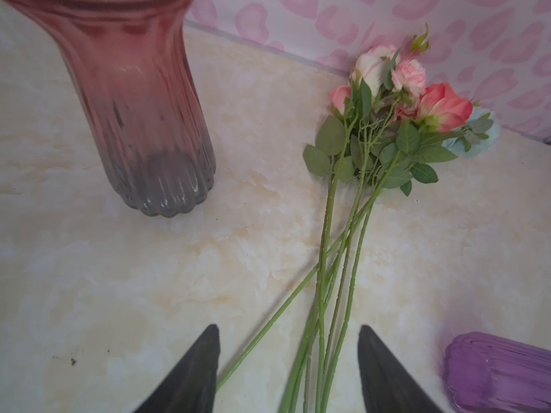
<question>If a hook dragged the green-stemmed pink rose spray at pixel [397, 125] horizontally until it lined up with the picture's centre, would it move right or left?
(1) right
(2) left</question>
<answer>2</answer>
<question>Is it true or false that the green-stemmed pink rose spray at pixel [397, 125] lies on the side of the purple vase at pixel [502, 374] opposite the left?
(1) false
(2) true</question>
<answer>1</answer>
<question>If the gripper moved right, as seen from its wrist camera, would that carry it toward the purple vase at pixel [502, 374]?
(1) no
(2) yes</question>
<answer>2</answer>
